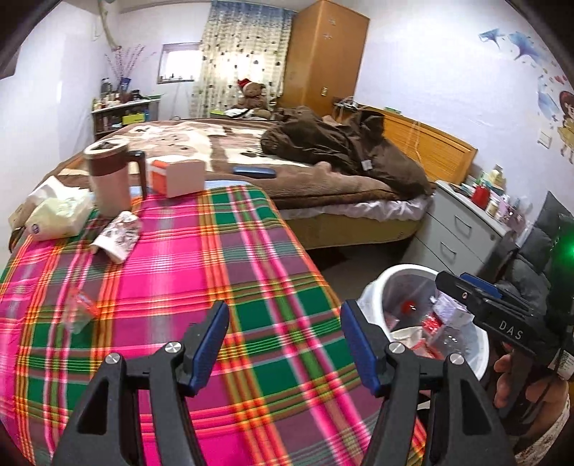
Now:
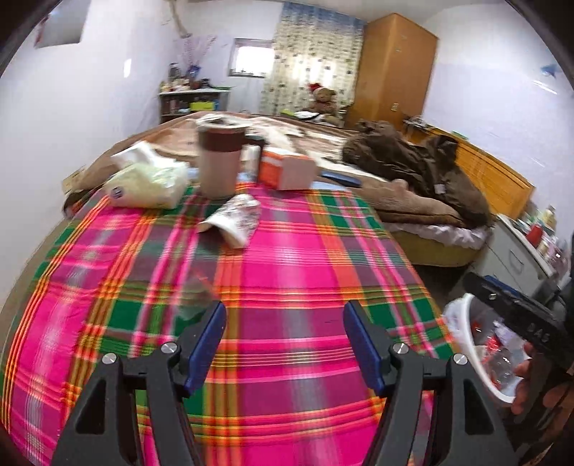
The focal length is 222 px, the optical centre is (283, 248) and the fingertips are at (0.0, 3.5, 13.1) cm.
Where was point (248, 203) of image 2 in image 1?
[127, 219]
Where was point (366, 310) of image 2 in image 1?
[233, 310]
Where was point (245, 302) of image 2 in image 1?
[118, 313]
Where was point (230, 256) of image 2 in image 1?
[113, 272]
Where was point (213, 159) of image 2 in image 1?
[100, 183]
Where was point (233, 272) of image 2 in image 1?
[113, 287]
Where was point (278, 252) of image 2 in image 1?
[153, 261]
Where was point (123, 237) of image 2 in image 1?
[40, 269]
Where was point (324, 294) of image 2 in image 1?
[191, 297]
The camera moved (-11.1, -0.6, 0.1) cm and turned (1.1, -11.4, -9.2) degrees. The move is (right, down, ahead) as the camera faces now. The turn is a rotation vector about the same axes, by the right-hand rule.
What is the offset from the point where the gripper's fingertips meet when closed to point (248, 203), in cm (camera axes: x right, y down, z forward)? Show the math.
In image 1: (127, 219)
Lens distortion: too large to triangulate
Depth ~ 29.9 cm
Right of the camera ~ -4.9 cm
Down from the camera ~ -6.3 cm
Offset = (right, down, depth) - fingertips = (-4.9, -6.3, 29.9) - (0.0, 3.5, 13.1) = (-4.9, -9.8, 16.8) cm
Would closing now pinch that exact spot? no
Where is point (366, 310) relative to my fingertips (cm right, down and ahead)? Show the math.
In image 1: (233, 310)
Lens distortion: too large to triangulate
Depth ~ 23.2 cm
Right of the camera ~ 9.3 cm
Down from the camera ~ 7.0 cm
Offset = (right, down, depth) - fingertips = (9.3, 7.0, 23.2) - (0.0, 3.5, 13.1) = (9.3, 3.5, 10.1) cm
Would closing now pinch that exact spot? no
